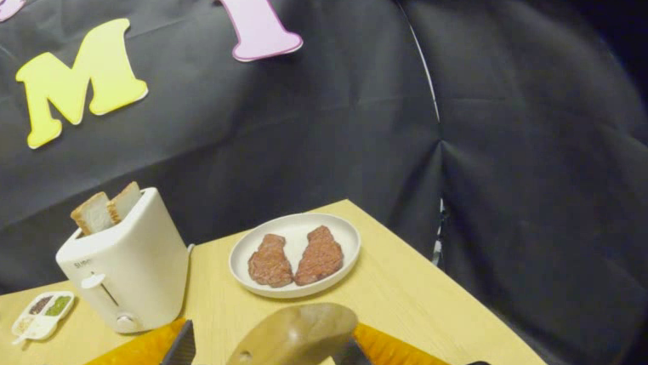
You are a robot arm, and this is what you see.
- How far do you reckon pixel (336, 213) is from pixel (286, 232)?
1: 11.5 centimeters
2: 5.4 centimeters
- 1: 11.5 centimeters
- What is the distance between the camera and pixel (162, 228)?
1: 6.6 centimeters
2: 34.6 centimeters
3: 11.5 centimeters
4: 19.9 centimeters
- 2: 34.6 centimeters
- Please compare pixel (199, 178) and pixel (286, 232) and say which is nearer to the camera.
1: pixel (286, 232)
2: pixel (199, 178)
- 1: pixel (286, 232)
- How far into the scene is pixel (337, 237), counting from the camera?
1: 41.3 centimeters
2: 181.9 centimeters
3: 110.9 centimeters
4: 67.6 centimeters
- 1: 41.3 centimeters
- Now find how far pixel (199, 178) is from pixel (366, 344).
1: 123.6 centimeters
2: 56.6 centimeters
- 2: 56.6 centimeters
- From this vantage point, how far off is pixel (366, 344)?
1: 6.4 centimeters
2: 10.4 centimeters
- 2: 10.4 centimeters
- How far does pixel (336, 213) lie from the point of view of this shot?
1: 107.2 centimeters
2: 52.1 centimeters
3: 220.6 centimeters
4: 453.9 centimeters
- 2: 52.1 centimeters
